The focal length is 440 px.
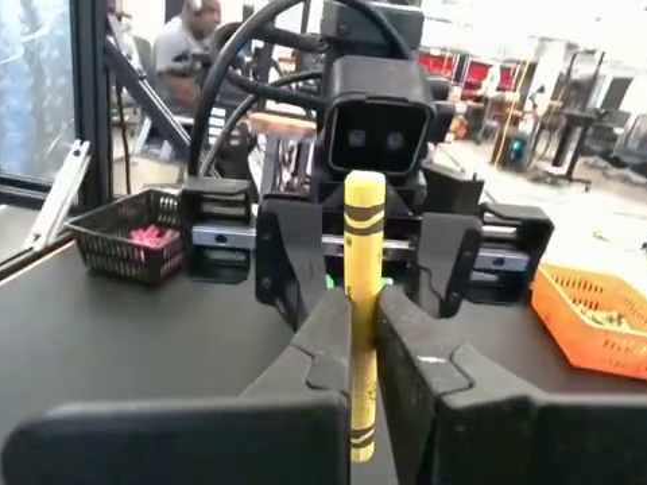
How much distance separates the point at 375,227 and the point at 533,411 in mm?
61

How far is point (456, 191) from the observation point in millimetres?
2400

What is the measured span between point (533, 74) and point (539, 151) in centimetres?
79.8

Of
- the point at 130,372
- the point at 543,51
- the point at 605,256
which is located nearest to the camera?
the point at 130,372

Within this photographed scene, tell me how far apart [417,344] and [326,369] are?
0.02 m

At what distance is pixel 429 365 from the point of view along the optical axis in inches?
2.88

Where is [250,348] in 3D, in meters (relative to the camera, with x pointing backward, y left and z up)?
(-0.391, 0.066, -0.094)

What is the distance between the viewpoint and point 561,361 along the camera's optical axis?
17.53 inches

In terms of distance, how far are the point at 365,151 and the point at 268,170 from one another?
162.5 cm

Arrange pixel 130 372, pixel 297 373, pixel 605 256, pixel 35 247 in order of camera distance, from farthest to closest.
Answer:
pixel 605 256
pixel 35 247
pixel 130 372
pixel 297 373

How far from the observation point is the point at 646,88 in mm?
4267

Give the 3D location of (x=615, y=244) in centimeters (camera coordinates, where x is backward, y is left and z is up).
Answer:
(-342.0, -228.9, -1.5)

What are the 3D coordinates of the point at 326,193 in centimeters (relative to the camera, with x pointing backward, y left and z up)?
(-22.0, -0.2, 2.5)

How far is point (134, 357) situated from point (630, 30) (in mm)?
5457

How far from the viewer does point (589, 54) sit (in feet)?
14.35

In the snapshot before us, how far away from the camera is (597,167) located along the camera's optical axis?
4.49m

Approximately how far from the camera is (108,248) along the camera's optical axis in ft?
1.45

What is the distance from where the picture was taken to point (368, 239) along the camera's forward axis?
0.10 m

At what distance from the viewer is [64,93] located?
8.768ft

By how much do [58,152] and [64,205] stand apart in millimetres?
2657

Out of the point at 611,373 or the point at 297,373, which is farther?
the point at 611,373

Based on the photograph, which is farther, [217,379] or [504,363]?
[504,363]

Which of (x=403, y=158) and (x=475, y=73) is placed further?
(x=475, y=73)
